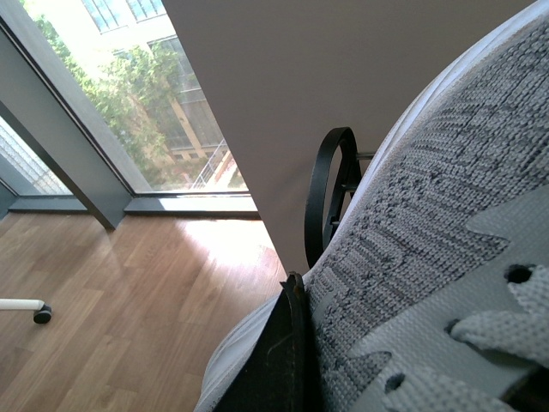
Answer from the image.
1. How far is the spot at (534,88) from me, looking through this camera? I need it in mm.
78 millimeters.
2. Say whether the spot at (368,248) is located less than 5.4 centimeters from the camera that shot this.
No.
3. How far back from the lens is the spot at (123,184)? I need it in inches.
64.7 inches.
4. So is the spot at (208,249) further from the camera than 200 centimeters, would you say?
No.
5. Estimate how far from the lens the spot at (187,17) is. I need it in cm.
41.7 centimeters.
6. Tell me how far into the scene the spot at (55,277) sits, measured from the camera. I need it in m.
1.424 meters.
